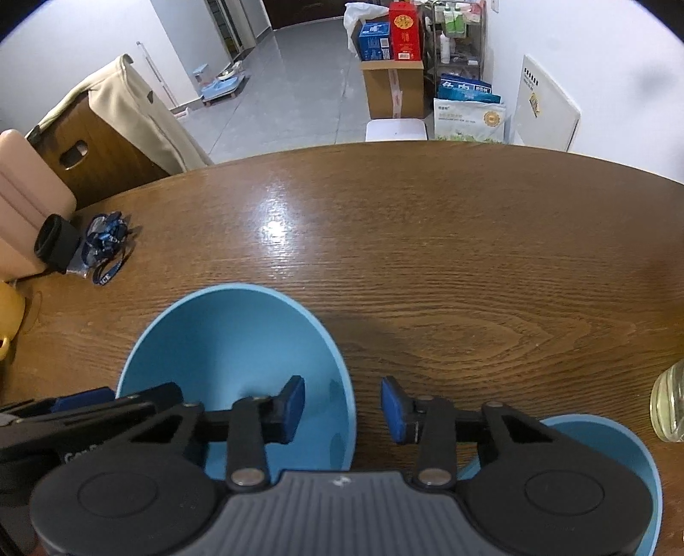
Please tell me the depth of the surface at (x=240, y=334) as seen from the camera. 19.5cm
Estimate the camera's range to the surface at (x=263, y=139). 162.5cm
Please identify which of the surface at (x=365, y=58) and the surface at (x=75, y=288) is nearest the camera. The surface at (x=75, y=288)
What's the camera-distance offset of the surface at (x=546, y=152) beyond the surface at (x=267, y=322)? 9.7cm
From this vantage point, how far off is the surface at (x=352, y=291)? 24.1cm
Work out how far the surface at (x=546, y=152) is from the surface at (x=240, y=334). 36.4cm
Straight-line distance, the surface at (x=75, y=288) to the surface at (x=267, y=322)? 35.7cm
